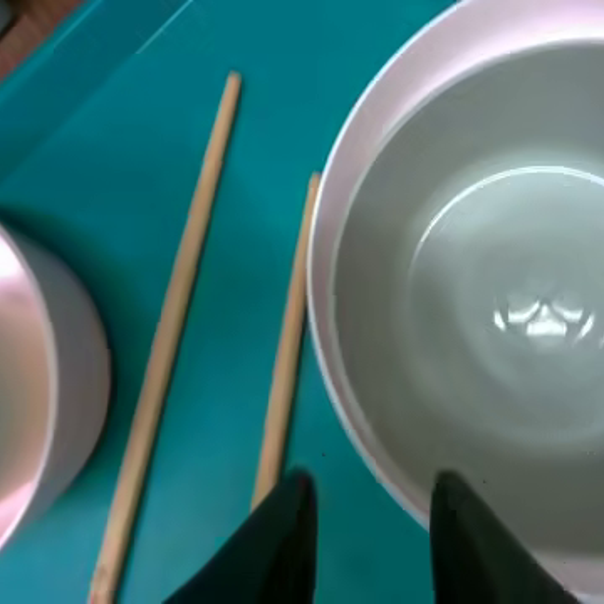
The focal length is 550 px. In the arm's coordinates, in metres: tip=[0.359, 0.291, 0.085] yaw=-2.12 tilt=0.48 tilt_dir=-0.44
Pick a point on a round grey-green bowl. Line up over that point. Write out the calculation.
Round grey-green bowl: at (594, 286)
Going straight down, the gripper lands at: (383, 433)
Offset right in the picture ≈ 0.066 m
Offset up in the picture ≈ 0.044 m
Picture right, in the arm's axes = (cos(yaw), sin(yaw)) = (cos(-2.12), sin(-2.12)) = (-0.522, -0.853)
Picture up, in the arm's axes = (-sin(yaw), cos(yaw)) = (0.853, -0.522)
Move = offset right × picture right + offset up × picture up = 0.066 × (-0.522, -0.853) + 0.044 × (0.853, -0.522) = (0.003, -0.079) m
New position = tip + move = (0.359, 0.291) + (0.003, -0.079) = (0.362, 0.212) m
Distance to move = √(0.003² + (-0.079)²) = 0.079 m
Lined up already (within 0.02 m)? 0.079 ≥ 0.02, so no
